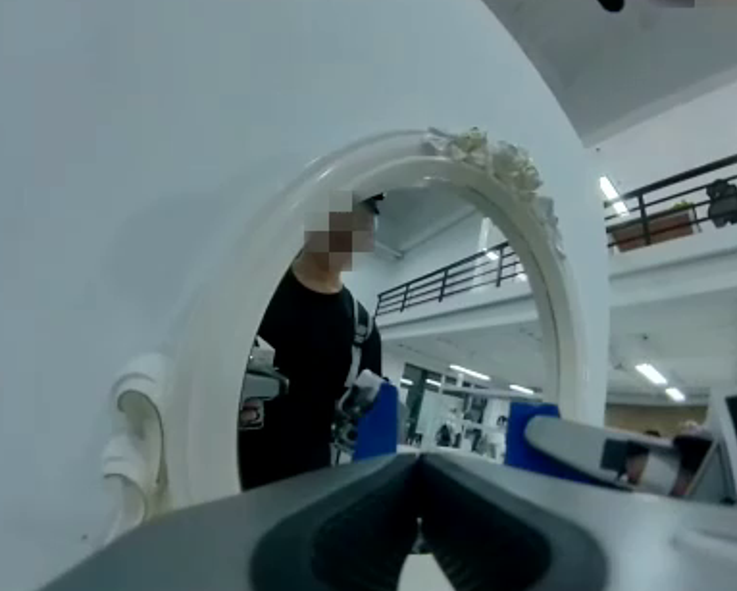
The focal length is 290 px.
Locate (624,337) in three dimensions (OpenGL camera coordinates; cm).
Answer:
(315.7, -51.0, -274.6)

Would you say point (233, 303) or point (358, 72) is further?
point (358, 72)

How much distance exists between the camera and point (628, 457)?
0.111m

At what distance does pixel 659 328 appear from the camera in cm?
224.5

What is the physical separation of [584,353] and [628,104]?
4187mm

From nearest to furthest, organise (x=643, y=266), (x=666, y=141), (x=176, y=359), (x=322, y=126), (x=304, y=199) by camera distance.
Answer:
(x=176, y=359)
(x=304, y=199)
(x=322, y=126)
(x=643, y=266)
(x=666, y=141)

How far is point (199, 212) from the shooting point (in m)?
0.230

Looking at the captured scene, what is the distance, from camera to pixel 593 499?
0.165 ft

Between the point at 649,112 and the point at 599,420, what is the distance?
13.863 ft

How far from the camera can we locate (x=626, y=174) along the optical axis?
120.48 inches

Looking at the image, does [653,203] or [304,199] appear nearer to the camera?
[304,199]

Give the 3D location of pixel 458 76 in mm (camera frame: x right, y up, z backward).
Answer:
(147, 394, -431)

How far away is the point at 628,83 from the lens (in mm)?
2207

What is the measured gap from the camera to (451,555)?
0.256ft

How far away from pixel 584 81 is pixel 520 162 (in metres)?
4.241

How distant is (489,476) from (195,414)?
19.1 cm

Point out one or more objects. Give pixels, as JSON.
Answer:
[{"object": "mirror", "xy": [368, 357]}]

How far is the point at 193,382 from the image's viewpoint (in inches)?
7.31
